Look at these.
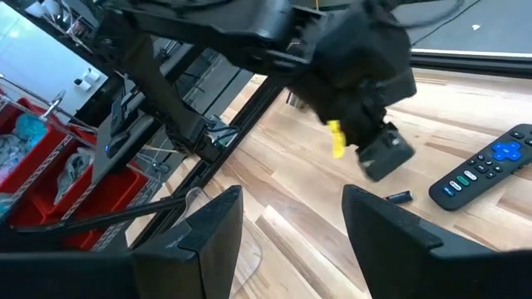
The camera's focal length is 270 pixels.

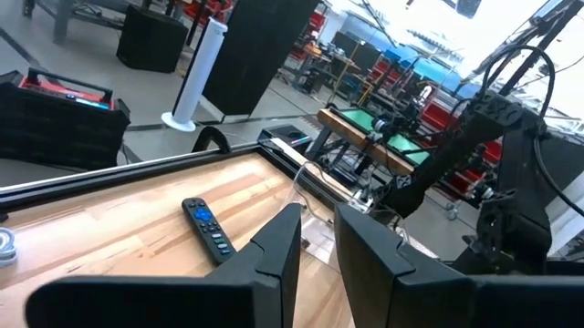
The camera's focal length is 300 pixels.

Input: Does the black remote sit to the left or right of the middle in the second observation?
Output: left
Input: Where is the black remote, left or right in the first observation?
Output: right
